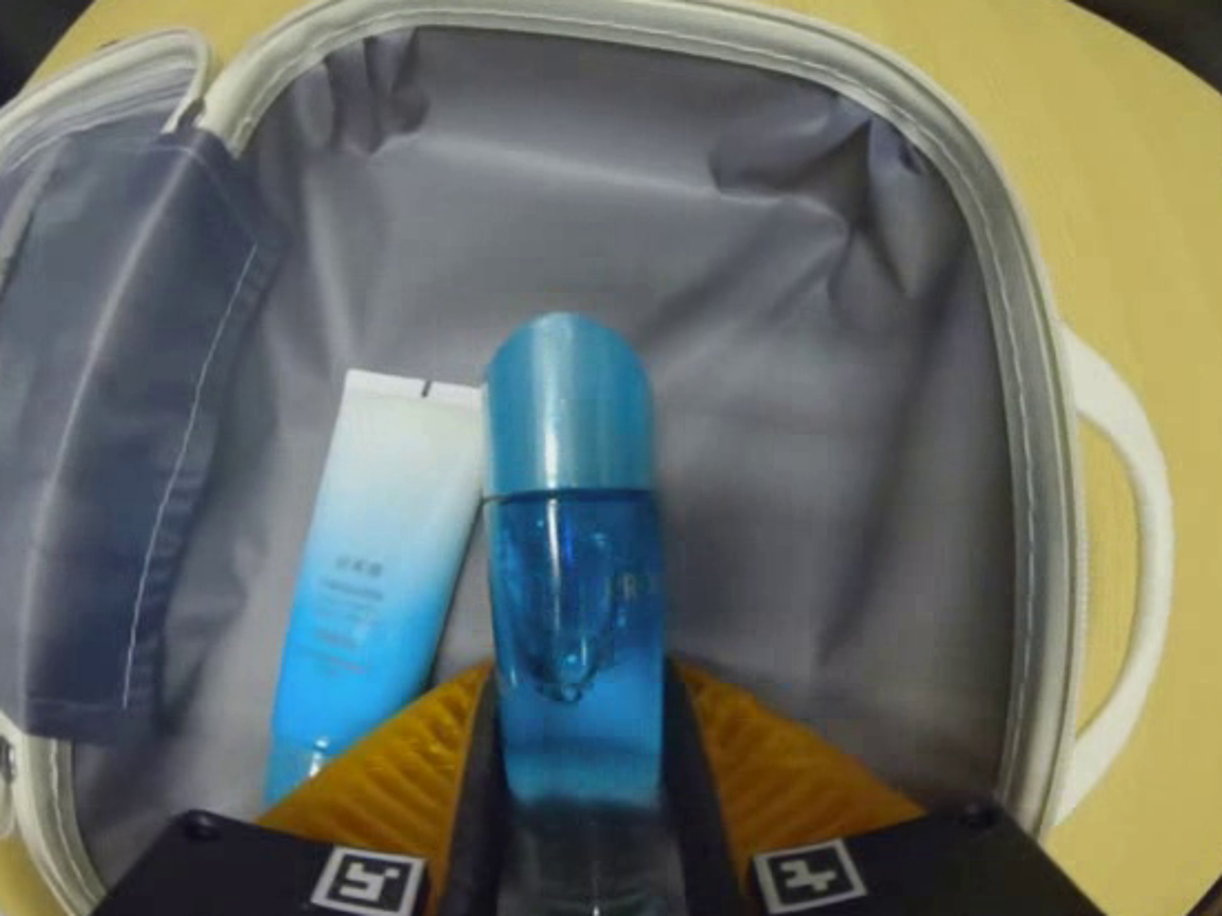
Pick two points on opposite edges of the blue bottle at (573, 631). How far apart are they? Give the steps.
True size ≈ 3.0 cm
Edge pixels: (496, 637), (664, 626)
Size in pixels = sqrt((664 - 496)^2 + (637 - 626)^2) = 168 px
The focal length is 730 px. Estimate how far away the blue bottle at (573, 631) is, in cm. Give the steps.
Depth = focal length * true size / size in pixels = 730 * 3.0 / 168 = 13.0 cm
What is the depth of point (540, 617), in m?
0.122
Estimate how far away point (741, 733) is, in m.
0.115
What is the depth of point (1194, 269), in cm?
23.9
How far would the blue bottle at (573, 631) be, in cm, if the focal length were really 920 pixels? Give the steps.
Depth = focal length * true size / size in pixels = 920 * 3.0 / 168 = 16.4 cm
